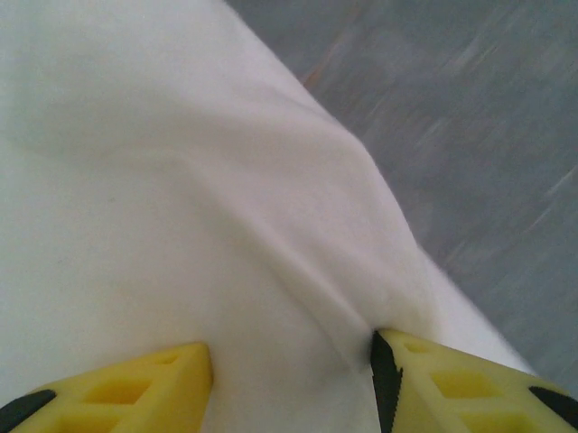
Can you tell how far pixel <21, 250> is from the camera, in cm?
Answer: around 8.5 cm
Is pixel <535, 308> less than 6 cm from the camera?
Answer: no
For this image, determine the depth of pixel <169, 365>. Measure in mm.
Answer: around 74 mm
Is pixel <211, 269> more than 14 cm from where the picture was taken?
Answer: no
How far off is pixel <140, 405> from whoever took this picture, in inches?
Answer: around 2.4 in
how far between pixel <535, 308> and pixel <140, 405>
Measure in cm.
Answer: around 12.6 cm
